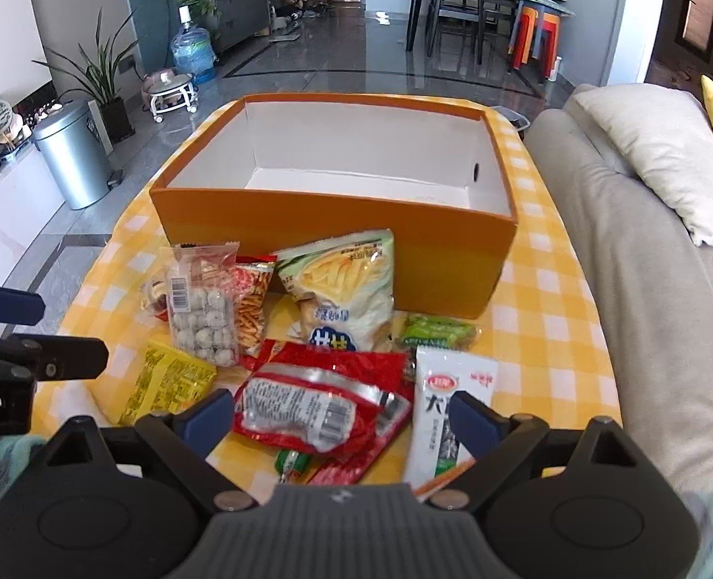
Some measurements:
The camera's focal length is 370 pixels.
Depth to pixel (638, 152), please. (Unit: centimeters) A rough figure will do.
49 centimetres.

hey which is further back, pixel (343, 408) or pixel (144, 144)
Pixel (144, 144).

Is pixel (133, 323) nearer to the camera than pixel (211, 8), or the other way round?
Pixel (133, 323).

